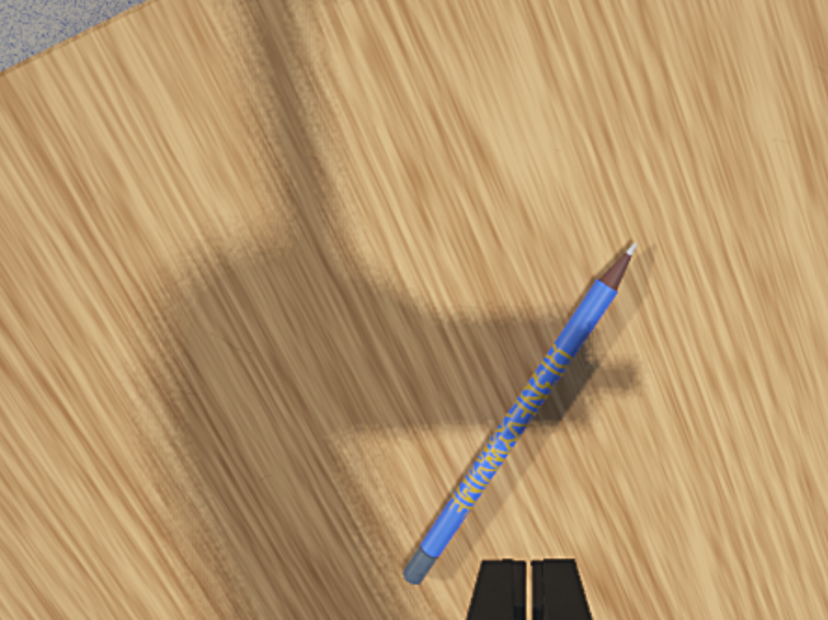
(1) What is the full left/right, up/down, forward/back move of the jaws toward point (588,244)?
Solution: Move 0.8 inches right, 2.5 inches up and 3.6 inches forward.
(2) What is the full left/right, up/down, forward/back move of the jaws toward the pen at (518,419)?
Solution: Move 0.1 inches left, 0.3 inches up and 3.3 inches forward.
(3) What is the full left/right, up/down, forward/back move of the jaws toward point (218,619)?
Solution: Move 4.4 inches left, 2.9 inches down and 3.5 inches forward.
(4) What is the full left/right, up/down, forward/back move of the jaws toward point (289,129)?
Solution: Move 2.8 inches left, 3.8 inches up and 3.5 inches forward.
